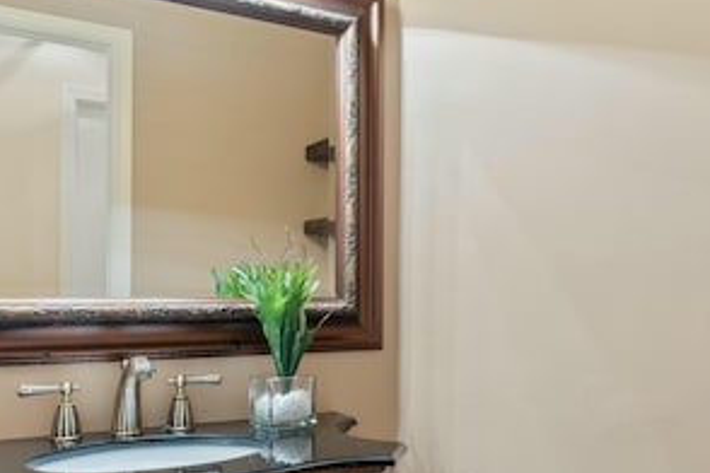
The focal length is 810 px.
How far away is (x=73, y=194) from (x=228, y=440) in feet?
1.97

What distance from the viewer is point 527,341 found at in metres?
1.86

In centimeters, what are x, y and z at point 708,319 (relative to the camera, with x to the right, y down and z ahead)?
(74, 17, 162)

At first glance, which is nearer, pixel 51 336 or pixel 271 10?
pixel 51 336

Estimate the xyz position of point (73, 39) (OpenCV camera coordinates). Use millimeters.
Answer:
(-569, -395, 1795)

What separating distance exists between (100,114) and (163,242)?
0.29 meters

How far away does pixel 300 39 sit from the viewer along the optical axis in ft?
6.70

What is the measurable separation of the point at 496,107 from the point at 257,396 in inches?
35.1

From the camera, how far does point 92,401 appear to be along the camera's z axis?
170 centimetres

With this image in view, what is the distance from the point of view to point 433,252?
6.73ft

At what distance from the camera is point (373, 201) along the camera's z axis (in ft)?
6.81

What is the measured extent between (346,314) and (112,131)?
2.19ft

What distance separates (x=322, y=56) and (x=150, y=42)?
1.34ft

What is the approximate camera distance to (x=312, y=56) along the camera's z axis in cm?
205

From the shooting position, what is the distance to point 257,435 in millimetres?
1646

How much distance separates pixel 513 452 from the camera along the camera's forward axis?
6.10 ft

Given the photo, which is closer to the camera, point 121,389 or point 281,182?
point 121,389

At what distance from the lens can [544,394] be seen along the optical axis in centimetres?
182

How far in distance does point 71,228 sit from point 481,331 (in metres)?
0.94

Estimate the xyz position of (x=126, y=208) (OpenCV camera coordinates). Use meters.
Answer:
(-0.48, -0.05, 1.82)
